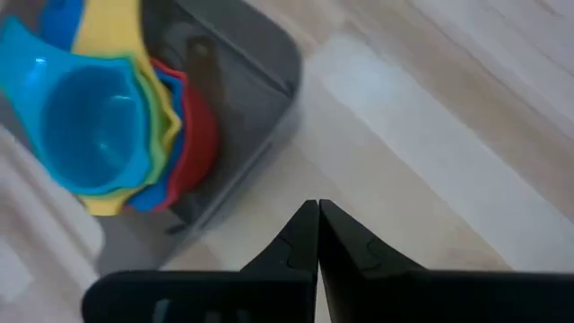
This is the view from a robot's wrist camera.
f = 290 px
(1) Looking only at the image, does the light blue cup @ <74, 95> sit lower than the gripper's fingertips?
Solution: No.
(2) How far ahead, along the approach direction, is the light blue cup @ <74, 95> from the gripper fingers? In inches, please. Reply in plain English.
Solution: Looking down the gripper's axis, the fingertips are behind the light blue cup @ <74, 95> by 2.1 in.
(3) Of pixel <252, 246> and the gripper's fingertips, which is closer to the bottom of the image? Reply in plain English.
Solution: Pixel <252, 246> is nearer the bottom of the image than the gripper's fingertips.
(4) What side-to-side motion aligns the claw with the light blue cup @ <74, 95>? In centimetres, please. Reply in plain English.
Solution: The left-right offset of the light blue cup @ <74, 95> with respect to the end effector is 12.0 cm to the left.
